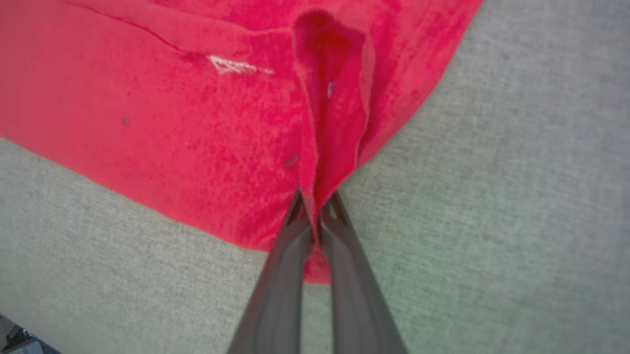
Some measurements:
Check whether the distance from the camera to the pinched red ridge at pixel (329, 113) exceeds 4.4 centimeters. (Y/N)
Y
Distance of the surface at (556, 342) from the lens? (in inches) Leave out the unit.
4
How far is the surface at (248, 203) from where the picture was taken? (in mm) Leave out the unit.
99
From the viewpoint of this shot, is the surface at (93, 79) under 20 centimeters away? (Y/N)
Y
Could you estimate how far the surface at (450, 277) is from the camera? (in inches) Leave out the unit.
4
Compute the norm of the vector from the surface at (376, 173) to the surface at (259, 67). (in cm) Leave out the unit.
6
